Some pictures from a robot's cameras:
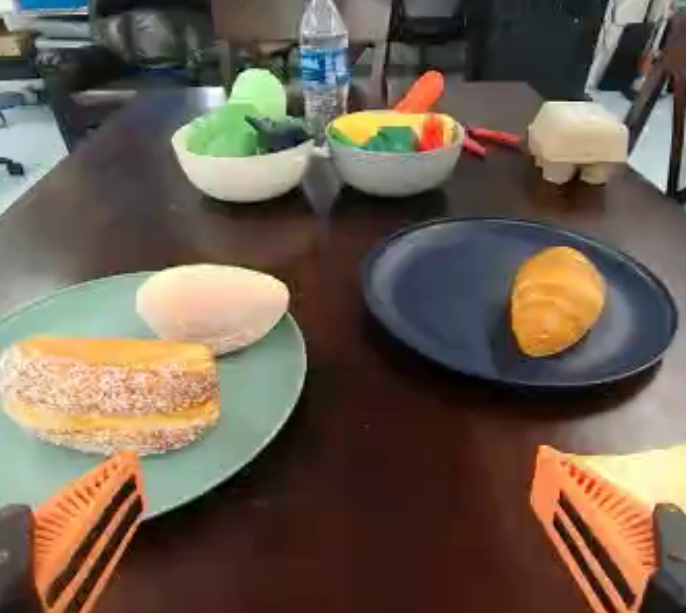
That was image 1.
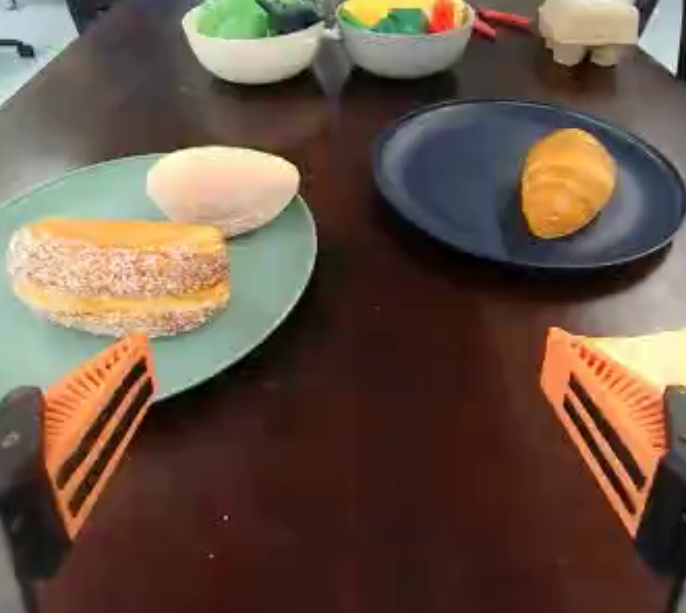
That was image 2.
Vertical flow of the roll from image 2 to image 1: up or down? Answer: Down
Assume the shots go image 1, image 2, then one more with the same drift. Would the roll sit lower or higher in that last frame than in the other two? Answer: Higher
